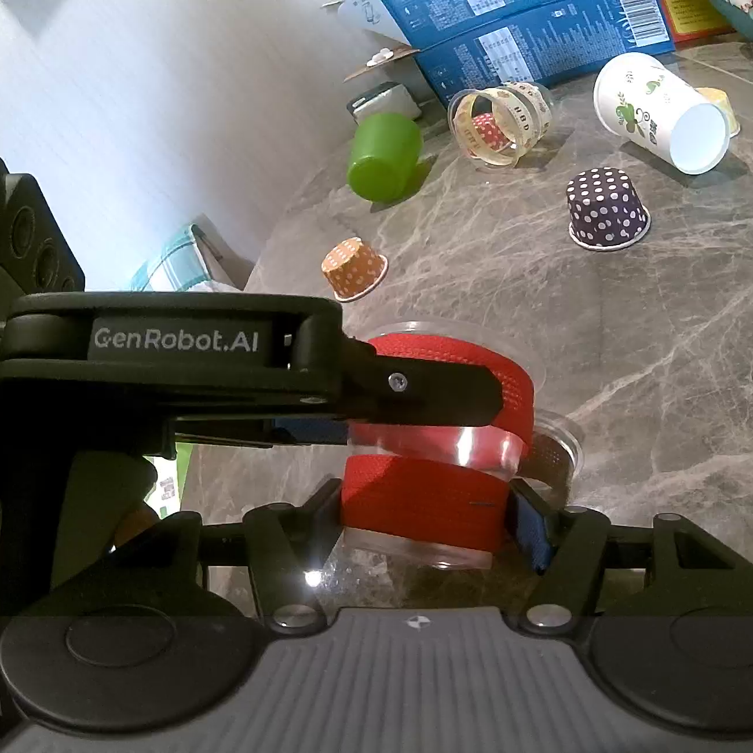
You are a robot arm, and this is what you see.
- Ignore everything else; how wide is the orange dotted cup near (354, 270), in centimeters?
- 4.0 cm
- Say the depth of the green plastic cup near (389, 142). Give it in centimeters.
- 35.3 cm
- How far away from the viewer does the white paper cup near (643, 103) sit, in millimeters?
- 191 mm
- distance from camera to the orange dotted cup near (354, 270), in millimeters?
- 293 mm
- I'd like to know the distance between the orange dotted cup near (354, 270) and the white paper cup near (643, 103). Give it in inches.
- 8.8 in
